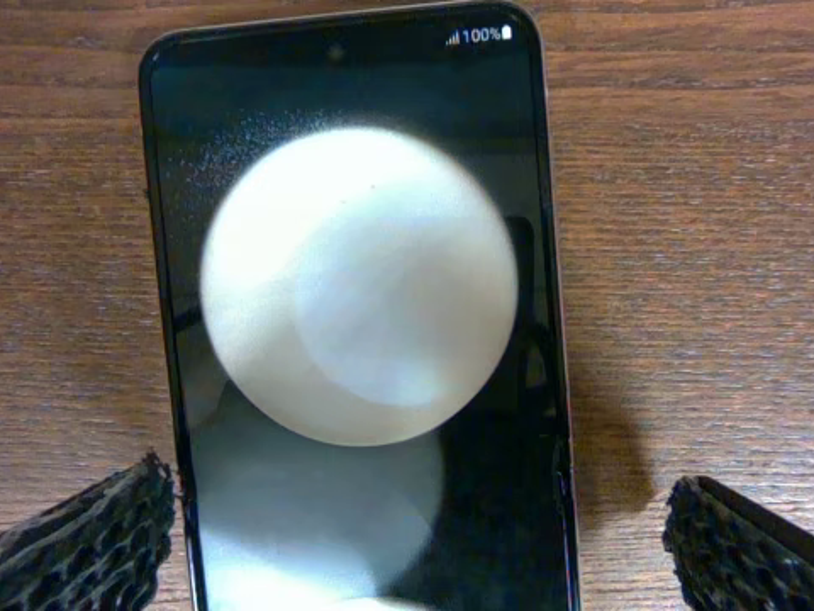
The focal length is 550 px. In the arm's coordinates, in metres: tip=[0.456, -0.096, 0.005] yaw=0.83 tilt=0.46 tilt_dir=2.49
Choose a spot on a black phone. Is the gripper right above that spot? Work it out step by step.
Black phone: at (482, 484)
Where the gripper would land: (428, 483)
Offset right in the picture ≈ 0.010 m
Offset up in the picture ≈ 0.000 m
Picture right, in the arm's axes = (cos(yaw), sin(yaw)) = (cos(0.83), sin(0.83)) = (0.675, 0.738)
Picture up, in the arm's axes = (-sin(yaw), cos(yaw)) = (-0.738, 0.675)
Move = offset right · picture right + offset up · picture up = 0.010 · (0.675, 0.738) + 0.000 · (-0.738, 0.675) = (0.007, 0.007) m
New position = tip + move = (0.456, -0.096) + (0.007, 0.007) = (0.463, -0.089) m
Distance to move = √(0.007² + 0.007²) = 0.010 m
Lined up (within 0.02 m)? 0.010 < 0.02, so yes
